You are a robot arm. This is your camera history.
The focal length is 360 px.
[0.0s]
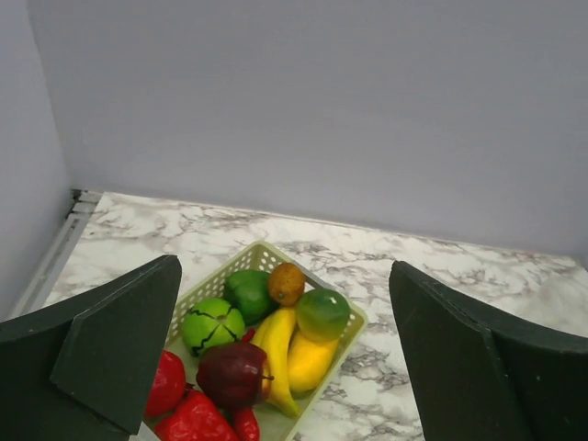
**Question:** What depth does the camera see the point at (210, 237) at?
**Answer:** About 0.65 metres

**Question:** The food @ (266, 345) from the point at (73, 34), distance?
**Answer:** About 0.50 metres

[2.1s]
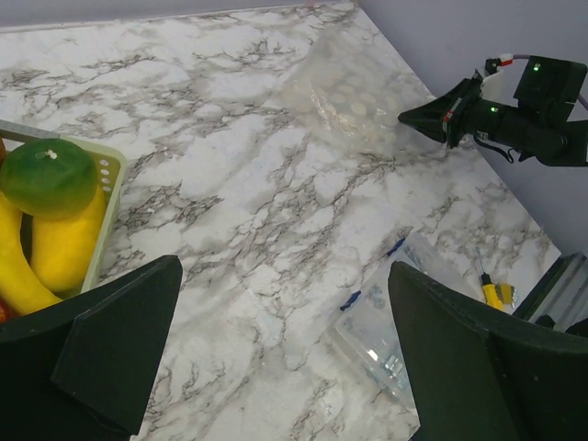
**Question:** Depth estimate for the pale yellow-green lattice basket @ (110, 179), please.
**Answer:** About 0.37 metres

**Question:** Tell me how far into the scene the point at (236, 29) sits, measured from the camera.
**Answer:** About 0.63 metres

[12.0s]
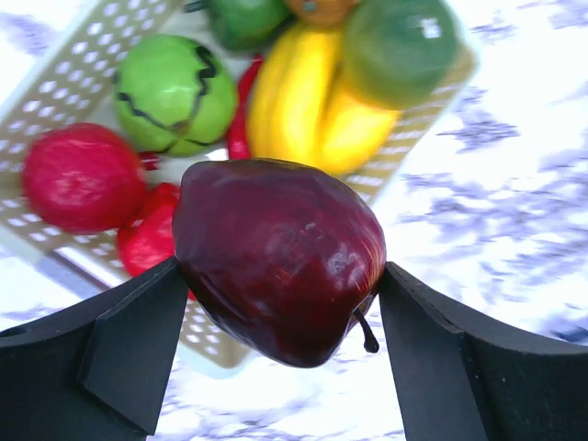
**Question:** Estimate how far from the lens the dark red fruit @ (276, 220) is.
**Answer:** About 0.11 metres

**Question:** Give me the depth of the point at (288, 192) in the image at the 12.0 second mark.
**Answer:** About 0.12 metres

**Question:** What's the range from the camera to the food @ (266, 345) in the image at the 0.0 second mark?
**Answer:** About 0.45 metres

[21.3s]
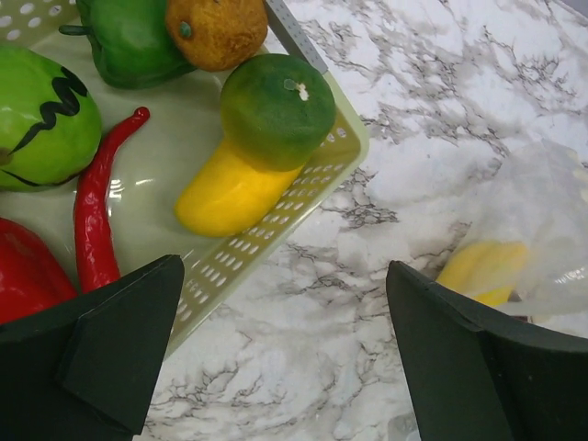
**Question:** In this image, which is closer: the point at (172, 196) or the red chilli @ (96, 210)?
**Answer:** The red chilli @ (96, 210)

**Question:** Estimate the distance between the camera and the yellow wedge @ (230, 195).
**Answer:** About 0.25 metres

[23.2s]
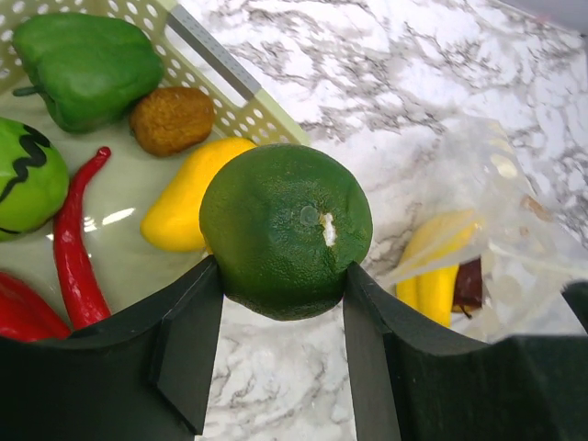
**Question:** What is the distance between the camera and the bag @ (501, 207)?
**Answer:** About 0.36 metres

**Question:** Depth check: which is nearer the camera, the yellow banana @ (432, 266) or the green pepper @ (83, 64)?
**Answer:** The green pepper

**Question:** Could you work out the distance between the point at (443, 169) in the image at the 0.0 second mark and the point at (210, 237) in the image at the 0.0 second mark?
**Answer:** About 0.46 metres

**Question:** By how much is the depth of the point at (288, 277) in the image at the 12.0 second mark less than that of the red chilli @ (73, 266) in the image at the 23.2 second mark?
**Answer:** 0.15 metres

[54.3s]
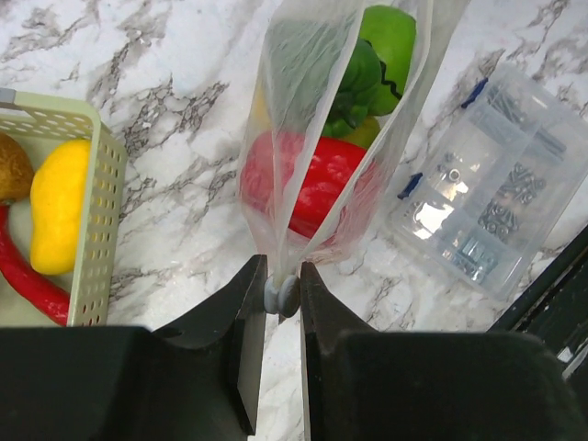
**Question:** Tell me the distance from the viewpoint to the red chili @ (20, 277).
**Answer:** About 0.31 metres

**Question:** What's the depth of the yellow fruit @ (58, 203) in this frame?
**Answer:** About 0.29 metres

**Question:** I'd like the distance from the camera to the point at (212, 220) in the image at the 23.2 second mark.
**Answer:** About 0.14 metres

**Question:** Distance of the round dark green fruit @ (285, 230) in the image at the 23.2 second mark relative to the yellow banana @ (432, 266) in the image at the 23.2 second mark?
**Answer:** About 0.29 metres

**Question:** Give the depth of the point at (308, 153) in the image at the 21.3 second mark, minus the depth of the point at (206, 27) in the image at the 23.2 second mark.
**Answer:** -0.12 metres

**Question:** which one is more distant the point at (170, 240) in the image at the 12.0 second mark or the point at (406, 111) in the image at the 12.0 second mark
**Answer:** The point at (406, 111) in the image at the 12.0 second mark

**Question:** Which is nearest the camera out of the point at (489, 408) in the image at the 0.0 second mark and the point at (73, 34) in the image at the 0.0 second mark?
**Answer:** The point at (489, 408) in the image at the 0.0 second mark

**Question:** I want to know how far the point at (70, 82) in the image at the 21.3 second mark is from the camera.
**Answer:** About 0.20 metres

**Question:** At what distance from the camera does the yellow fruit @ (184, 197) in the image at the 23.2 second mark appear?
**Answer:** About 0.27 metres

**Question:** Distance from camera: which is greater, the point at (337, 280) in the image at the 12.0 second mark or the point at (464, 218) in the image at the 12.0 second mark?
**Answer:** The point at (464, 218) in the image at the 12.0 second mark

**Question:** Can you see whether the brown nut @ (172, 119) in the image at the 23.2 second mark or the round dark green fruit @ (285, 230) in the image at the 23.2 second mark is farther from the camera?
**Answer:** The brown nut

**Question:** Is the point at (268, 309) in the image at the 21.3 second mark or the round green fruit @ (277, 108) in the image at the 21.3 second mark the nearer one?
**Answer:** The round green fruit @ (277, 108) in the image at the 21.3 second mark

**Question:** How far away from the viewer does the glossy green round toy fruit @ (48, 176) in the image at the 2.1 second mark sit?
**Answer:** About 0.30 metres

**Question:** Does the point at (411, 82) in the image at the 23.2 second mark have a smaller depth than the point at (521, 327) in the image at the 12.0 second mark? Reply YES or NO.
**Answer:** NO

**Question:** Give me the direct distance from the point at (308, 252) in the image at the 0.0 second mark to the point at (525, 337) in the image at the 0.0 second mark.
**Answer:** About 0.62 metres

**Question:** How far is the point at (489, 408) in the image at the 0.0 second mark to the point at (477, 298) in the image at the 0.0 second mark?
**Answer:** About 0.72 metres

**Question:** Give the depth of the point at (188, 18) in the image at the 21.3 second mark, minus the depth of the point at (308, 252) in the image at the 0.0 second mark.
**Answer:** -0.50 metres

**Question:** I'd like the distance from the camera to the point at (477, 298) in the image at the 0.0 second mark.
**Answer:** About 0.71 metres

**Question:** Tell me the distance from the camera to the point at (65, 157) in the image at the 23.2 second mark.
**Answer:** About 0.28 metres

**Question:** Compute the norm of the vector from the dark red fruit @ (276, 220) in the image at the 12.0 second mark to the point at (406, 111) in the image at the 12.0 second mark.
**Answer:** About 0.22 metres

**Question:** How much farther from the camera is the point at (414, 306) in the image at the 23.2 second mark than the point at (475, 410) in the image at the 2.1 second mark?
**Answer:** 0.32 metres

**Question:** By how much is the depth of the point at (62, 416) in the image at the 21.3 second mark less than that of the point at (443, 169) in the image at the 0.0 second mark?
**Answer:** 0.62 metres

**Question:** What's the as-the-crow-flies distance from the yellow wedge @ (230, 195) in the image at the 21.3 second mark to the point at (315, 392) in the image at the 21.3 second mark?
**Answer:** About 0.22 metres

